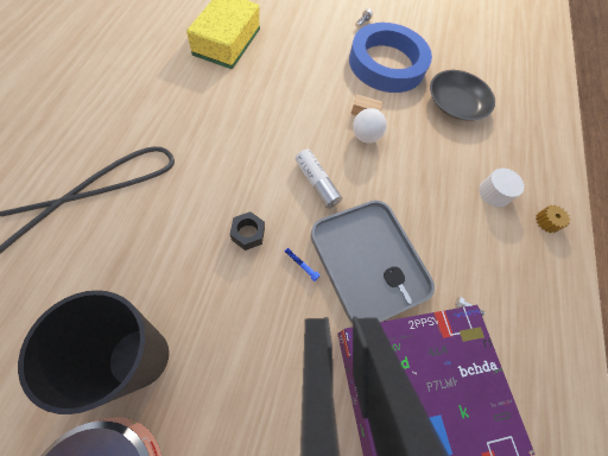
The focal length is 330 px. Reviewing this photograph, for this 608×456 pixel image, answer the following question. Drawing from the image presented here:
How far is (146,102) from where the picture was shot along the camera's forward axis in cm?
41.0

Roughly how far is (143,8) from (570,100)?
630 millimetres

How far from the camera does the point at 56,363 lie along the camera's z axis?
22.5 centimetres

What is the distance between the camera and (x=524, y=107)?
470 millimetres

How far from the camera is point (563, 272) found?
1.208 feet

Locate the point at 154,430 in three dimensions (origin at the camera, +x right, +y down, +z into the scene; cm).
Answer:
(-12.1, 16.5, 27.3)

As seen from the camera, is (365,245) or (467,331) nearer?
(467,331)

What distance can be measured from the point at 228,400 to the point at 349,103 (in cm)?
37.0

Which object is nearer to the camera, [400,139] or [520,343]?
[520,343]

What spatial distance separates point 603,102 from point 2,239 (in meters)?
2.514

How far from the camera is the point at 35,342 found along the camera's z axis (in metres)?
0.209

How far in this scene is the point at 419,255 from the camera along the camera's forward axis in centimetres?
36.0

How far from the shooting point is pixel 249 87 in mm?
437

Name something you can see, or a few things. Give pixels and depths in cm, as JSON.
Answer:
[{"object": "battery", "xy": [318, 178], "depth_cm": 36.4}, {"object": "book", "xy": [451, 382], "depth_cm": 27.6}, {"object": "bolt", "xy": [303, 265], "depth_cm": 33.5}, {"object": "tray", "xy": [366, 258], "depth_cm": 35.0}, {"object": "cup", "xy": [89, 353], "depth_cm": 26.0}, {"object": "key", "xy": [397, 280], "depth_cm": 33.9}]

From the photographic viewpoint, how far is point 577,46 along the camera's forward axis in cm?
198.9

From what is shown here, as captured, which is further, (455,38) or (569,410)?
(455,38)

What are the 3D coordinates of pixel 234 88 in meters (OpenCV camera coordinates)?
(-0.090, -0.181, 0.433)

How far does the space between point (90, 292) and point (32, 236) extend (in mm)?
171
